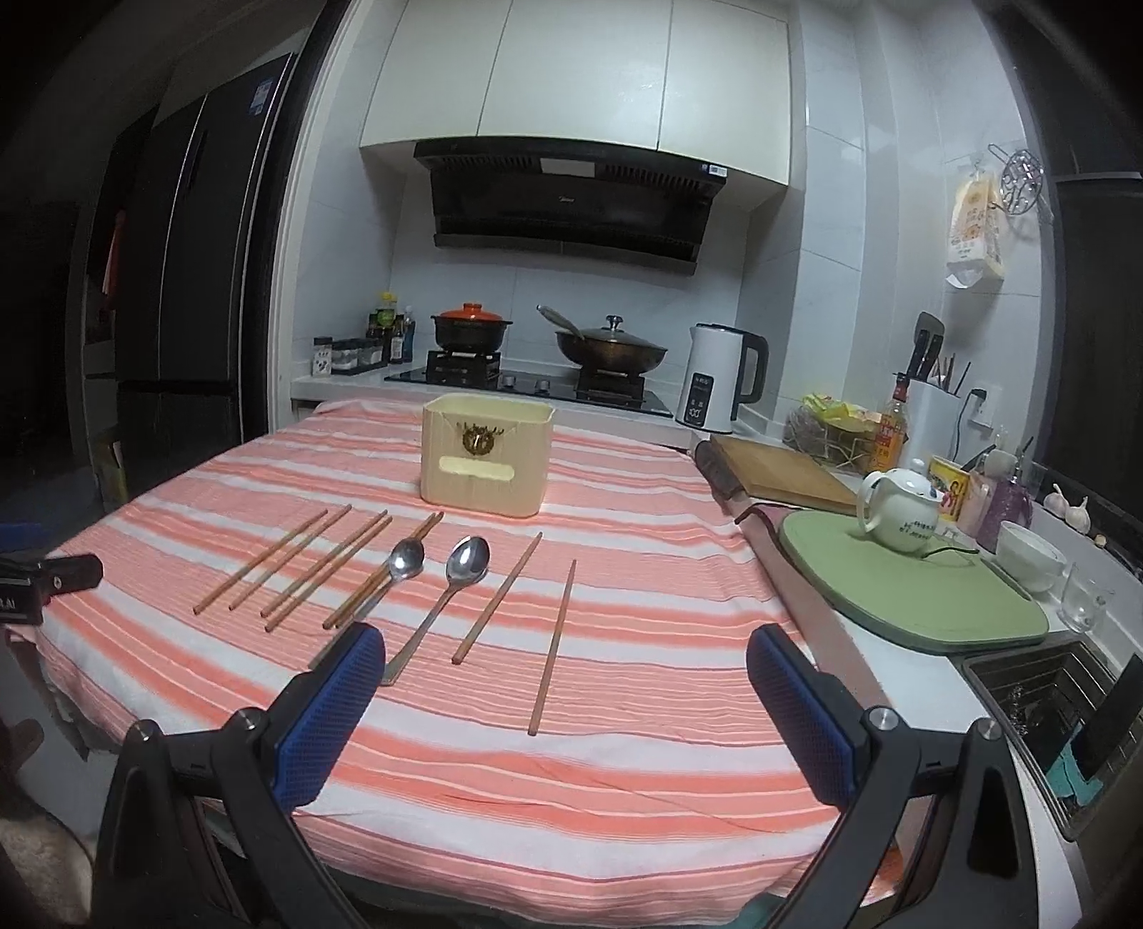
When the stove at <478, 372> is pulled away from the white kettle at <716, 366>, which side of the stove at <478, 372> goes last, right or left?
right
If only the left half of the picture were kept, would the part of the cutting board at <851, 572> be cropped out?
yes
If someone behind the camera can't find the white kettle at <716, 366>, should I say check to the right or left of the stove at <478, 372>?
right
